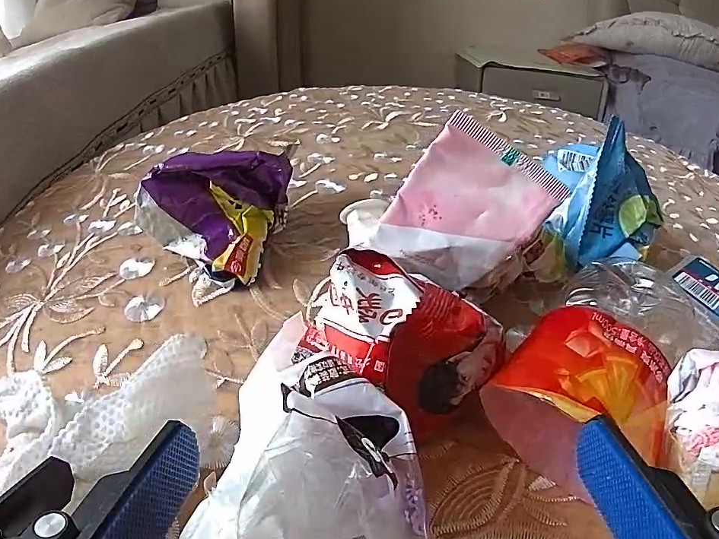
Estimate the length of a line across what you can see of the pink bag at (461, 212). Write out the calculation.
Real span: about 4.8 cm
Edges: (412, 169), (510, 256)
Apparent span = sqrt((510 - 412)^2 + (256 - 169)^2) = 131 px
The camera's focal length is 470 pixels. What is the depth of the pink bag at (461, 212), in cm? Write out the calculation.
Distance = focal length * real span / apparent span = 470 * 4.8 / 131 = 17.2 cm
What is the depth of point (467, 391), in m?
0.164
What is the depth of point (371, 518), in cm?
10.4
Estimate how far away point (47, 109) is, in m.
0.386
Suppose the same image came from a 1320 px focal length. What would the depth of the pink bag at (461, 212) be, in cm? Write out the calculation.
Distance = focal length * real span / apparent span = 1320 * 4.8 / 131 = 48.4 cm
